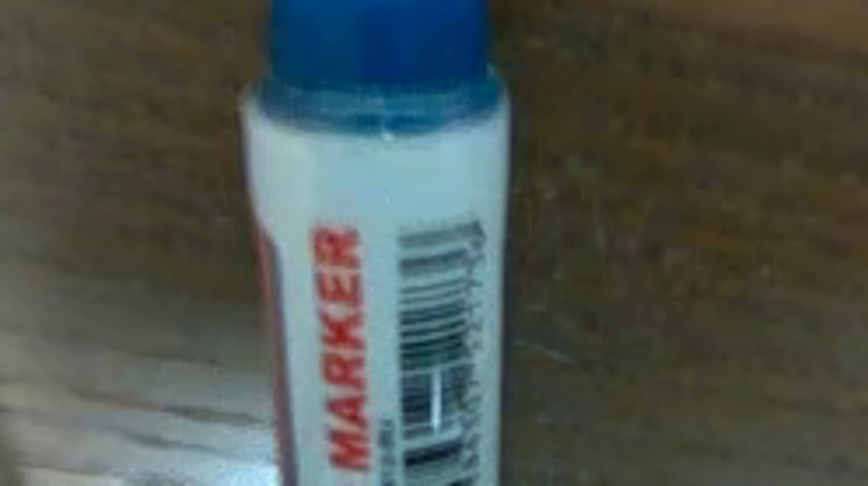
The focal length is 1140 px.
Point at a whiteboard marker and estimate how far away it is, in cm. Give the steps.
Position in the image: (386, 435)
Opposite edges: (278, 412), (498, 412)
Span in the image = 498 − 278 = 220 px
Real span ≈ 1.4 cm
Depth = focal length × real span / span in the image = 1140 × 1.4 / 220 = 7.3 cm
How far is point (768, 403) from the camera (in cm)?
9.1
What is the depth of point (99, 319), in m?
0.09
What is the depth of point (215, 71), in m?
0.08
